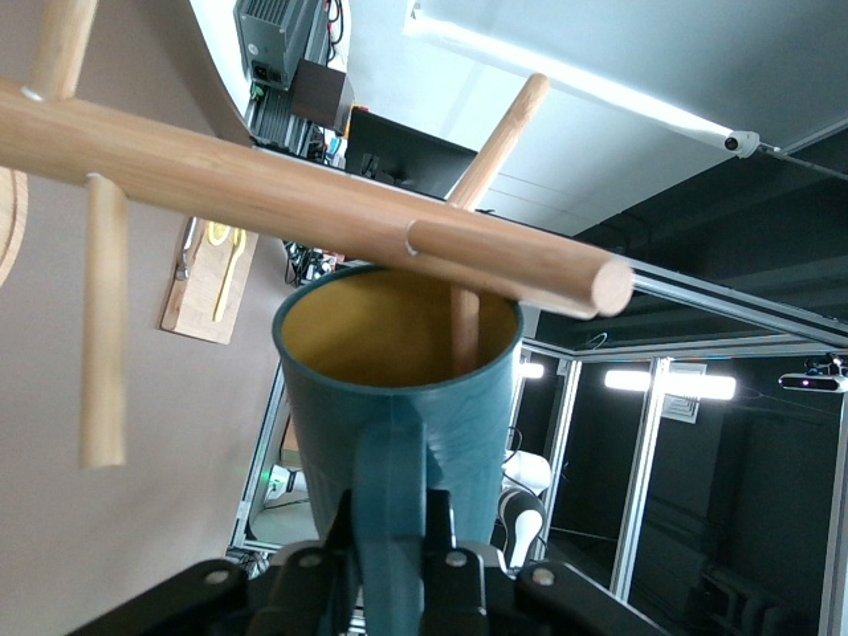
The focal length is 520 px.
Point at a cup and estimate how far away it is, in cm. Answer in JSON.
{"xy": [390, 429], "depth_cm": 12.8}
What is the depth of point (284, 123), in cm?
83.7
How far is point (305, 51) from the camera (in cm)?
81.8
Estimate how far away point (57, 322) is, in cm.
39.3
